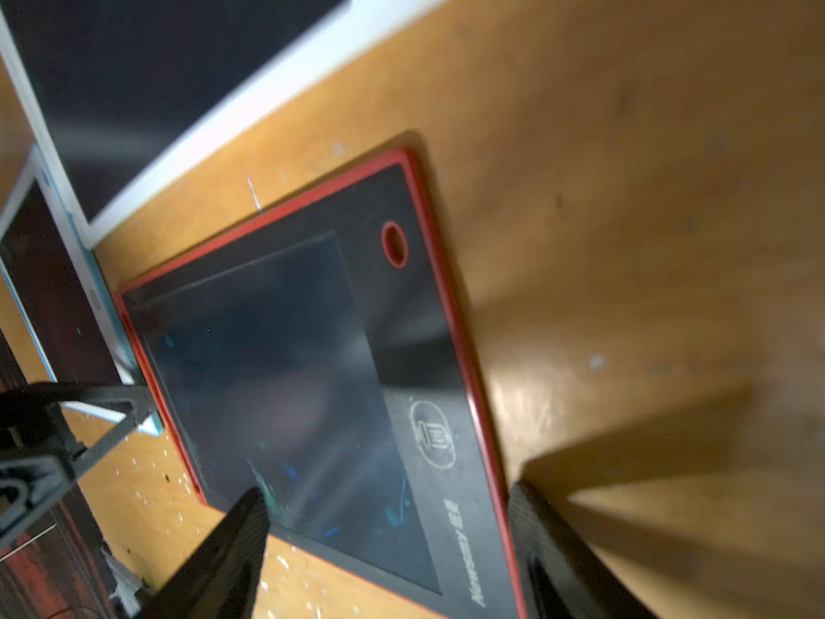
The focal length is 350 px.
<question>how far do the fingers have to go forward to get to the white-framed tablet at pixel 47,265</question>
<answer>19 cm</answer>
<question>Which way is the white-framed tablet at pixel 47,265, left or right of the gripper jaws?</question>
<answer>left</answer>
